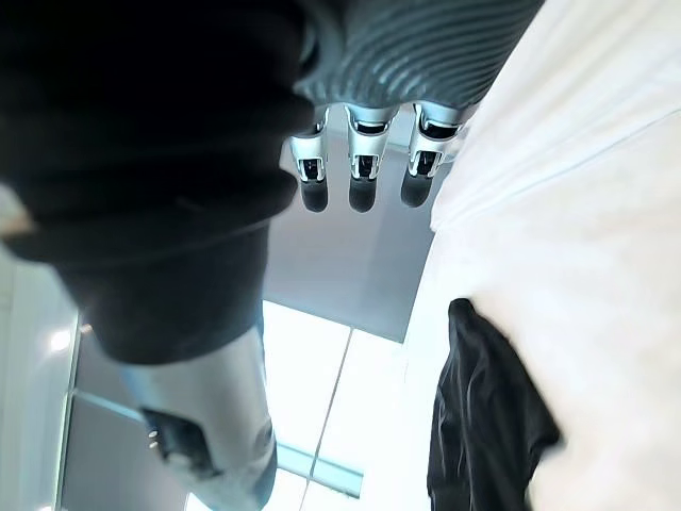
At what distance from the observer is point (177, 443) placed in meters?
0.067

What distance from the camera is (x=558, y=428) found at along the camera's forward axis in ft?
0.528

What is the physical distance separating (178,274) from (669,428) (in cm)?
16.2

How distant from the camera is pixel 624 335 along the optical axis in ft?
0.458

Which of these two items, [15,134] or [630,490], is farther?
[630,490]

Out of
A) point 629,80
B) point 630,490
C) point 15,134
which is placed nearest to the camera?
point 15,134

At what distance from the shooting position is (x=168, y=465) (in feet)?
0.226

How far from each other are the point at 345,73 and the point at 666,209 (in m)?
0.163

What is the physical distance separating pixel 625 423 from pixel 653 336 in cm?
3.6

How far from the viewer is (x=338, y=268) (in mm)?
1737

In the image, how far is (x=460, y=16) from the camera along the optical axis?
0.061 m

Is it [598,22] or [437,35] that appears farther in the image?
[598,22]

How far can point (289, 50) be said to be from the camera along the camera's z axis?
0.051 metres

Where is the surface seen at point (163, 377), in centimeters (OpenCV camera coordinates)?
(-3.2, 2.1, 6.1)

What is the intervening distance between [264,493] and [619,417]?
0.469 feet

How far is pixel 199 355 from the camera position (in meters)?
0.061

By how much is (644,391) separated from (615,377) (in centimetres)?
1.5

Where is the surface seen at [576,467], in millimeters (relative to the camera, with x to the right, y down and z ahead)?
(110, 90, 142)

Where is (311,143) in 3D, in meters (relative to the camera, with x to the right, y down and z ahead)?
(-0.009, -0.055, 0.142)

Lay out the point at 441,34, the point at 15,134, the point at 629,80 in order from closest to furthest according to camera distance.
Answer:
the point at 15,134 → the point at 441,34 → the point at 629,80

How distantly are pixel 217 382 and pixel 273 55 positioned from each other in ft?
0.194

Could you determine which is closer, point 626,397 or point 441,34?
point 441,34

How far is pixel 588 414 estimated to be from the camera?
0.145 m
